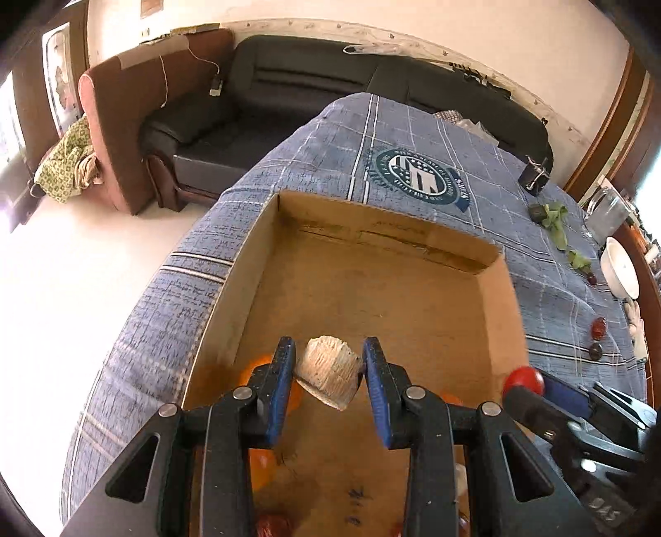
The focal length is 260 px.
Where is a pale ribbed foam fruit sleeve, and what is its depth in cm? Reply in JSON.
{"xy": [329, 370], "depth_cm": 9.9}
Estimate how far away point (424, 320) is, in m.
0.180
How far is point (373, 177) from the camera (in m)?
0.277
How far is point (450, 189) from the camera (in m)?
0.301
